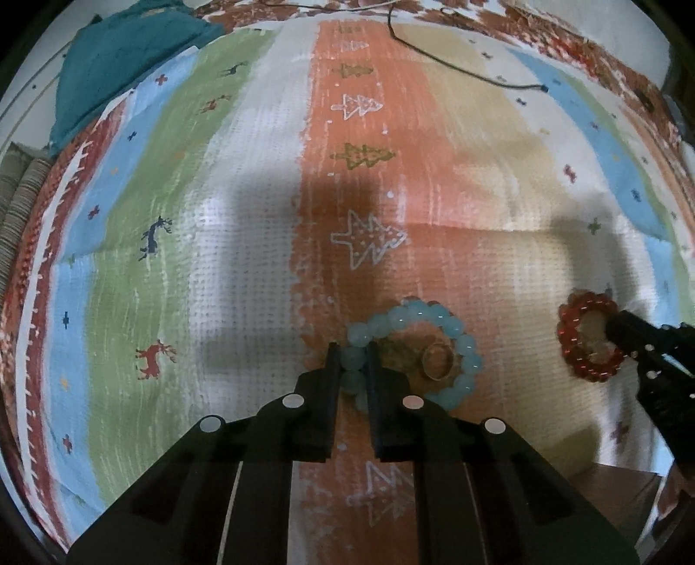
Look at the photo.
Seen from the camera, the surface at column 444, row 316 lies at a depth of 133 mm.
Given the surface at column 427, row 305 and the surface at column 239, row 430, the farther one from the lens is the surface at column 427, row 305.
The surface at column 535, row 432 appears at a camera distance of 113 mm.
